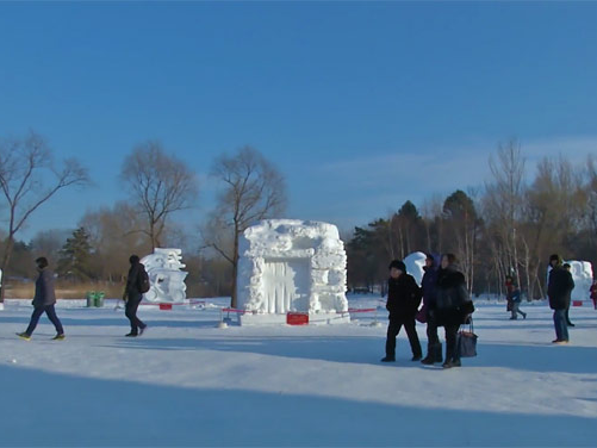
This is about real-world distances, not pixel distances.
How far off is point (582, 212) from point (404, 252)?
14.7 metres

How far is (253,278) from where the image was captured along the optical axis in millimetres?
17875

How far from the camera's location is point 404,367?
28.4 feet

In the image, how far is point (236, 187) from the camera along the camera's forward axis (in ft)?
118

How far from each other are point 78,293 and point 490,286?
3532 centimetres

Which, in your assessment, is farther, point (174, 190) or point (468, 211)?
point (468, 211)

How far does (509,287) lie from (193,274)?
46.1 metres

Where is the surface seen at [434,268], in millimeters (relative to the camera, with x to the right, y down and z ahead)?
(2051, 675, 9505)

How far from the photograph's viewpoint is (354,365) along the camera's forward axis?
8.74 m

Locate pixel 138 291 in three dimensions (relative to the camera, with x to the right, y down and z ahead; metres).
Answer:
(-3.21, 1.35, 12.45)

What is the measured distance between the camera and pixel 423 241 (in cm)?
5719

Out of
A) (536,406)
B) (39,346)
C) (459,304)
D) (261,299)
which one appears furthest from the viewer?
(261,299)

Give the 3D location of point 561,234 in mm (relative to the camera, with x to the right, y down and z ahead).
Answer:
(20291, 781, 48800)

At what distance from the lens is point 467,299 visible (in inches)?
339

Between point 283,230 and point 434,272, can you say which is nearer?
point 434,272

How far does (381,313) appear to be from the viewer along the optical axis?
25.8m

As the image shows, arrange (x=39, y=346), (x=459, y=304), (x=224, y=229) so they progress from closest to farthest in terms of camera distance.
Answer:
(x=459, y=304)
(x=39, y=346)
(x=224, y=229)

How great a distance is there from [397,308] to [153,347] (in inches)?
168

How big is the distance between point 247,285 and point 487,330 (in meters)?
6.70

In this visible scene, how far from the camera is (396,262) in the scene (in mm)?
9377

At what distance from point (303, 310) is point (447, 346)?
9720 millimetres

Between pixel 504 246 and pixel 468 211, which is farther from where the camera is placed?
pixel 468 211

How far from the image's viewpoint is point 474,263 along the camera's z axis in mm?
51433
